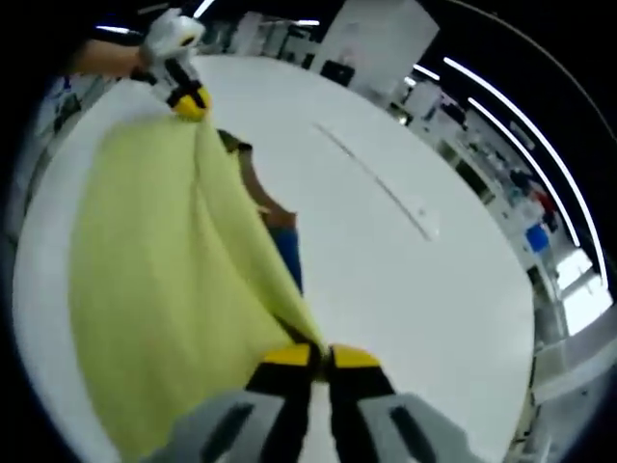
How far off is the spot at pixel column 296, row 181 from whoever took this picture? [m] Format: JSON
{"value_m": 0.213}
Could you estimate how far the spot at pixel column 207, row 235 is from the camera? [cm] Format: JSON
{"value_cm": 12.6}
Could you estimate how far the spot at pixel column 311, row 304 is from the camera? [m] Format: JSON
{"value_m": 0.143}
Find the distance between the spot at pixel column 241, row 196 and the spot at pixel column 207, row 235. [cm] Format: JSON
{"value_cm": 3.9}
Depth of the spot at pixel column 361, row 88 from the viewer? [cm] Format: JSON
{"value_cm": 188.5}
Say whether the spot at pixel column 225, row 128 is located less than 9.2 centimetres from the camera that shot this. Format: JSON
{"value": false}
